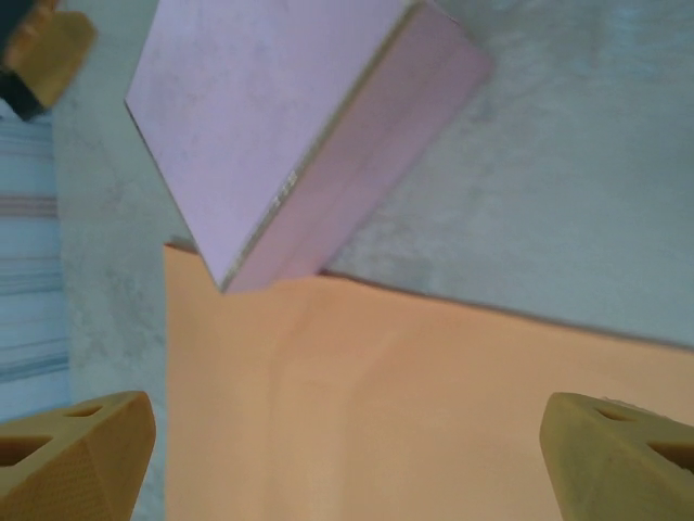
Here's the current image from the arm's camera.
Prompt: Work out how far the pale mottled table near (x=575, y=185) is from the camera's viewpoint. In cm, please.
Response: 16.5 cm.

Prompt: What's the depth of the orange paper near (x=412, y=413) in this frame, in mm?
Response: 220 mm.

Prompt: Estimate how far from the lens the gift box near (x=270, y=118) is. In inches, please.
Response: 6.9 in.

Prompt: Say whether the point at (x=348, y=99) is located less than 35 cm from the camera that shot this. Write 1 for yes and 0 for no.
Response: 1

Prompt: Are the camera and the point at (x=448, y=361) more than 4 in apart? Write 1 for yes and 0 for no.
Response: 1

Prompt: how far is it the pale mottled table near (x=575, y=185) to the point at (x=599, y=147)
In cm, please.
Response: 1.6 cm.

